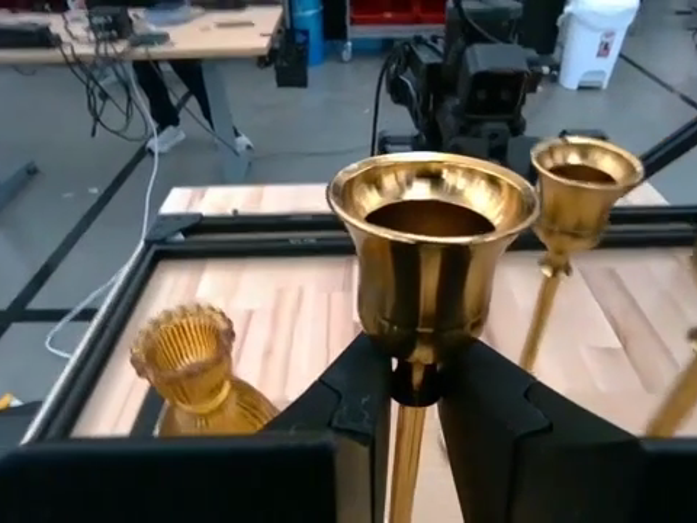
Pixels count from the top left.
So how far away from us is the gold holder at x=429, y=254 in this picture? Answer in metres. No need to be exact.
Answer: 0.07 m.
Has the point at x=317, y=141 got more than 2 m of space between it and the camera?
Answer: Yes
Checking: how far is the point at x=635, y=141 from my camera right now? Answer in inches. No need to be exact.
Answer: I'd say 109 in.
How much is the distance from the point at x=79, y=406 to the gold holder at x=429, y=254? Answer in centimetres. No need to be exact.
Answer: The distance is about 47 cm.
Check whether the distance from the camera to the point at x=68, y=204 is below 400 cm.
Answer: Yes
